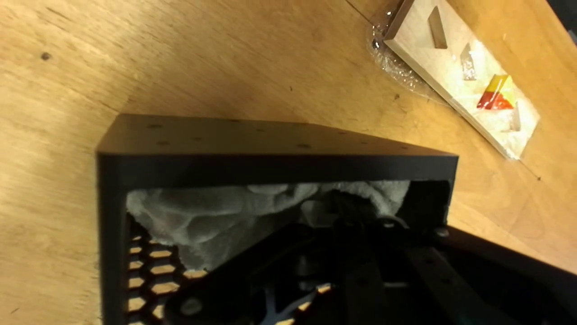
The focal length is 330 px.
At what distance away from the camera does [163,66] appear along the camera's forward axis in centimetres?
20.7

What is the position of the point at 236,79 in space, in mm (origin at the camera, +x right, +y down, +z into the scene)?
(-37, -58, 228)

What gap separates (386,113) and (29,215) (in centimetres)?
26.4

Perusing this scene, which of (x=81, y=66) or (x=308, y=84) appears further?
(x=308, y=84)

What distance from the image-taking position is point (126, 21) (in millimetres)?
194

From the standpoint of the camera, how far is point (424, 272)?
0.09 m

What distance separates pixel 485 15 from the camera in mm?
308

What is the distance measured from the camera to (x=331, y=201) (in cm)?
15.8

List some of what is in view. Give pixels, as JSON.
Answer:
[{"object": "towel", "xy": [199, 217]}]

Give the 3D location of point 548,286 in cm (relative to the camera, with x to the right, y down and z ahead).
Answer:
(7.2, 3.4, 9.2)

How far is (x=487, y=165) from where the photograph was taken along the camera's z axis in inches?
14.04

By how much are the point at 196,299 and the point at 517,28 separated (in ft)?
1.27

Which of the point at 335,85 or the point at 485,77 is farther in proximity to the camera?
the point at 485,77

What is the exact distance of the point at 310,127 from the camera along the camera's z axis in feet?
0.75

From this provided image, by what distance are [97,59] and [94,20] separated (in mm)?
21

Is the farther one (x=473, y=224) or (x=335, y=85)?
(x=473, y=224)

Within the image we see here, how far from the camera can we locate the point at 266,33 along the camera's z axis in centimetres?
22.9

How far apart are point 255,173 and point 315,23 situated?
0.18 m
